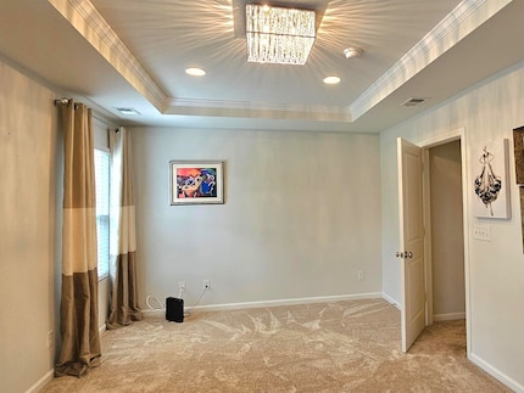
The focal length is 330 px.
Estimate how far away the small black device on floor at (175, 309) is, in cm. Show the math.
Opposite edges: (174, 297), (174, 322)
Actual span ≈ 29.9 cm
Apparent span = 322 − 297 = 25 px
Depth = focal length × actual span / apparent span = 330 × 29.9 / 25 = 394.7 cm
